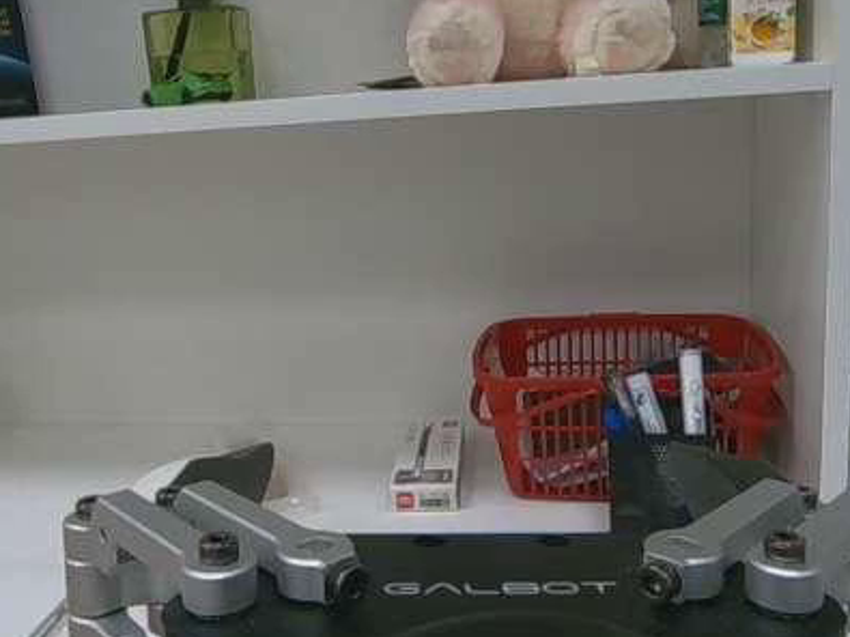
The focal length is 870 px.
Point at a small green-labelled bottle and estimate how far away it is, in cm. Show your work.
Position in the image: (199, 48)
Edge pixels: (145, 41), (251, 38)
Span in pixels = √((251 − 145)² + (41 − 38)²) = 106 px
True span ≈ 10.0 cm
Distance from the camera = focal length × true span ÷ span in pixels = 870 × 10.0 ÷ 106 = 82.1 cm
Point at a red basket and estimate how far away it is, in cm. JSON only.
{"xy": [582, 345], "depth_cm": 86.3}
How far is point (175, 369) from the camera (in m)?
0.95
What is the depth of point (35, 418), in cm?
99.4
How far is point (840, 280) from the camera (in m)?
0.58
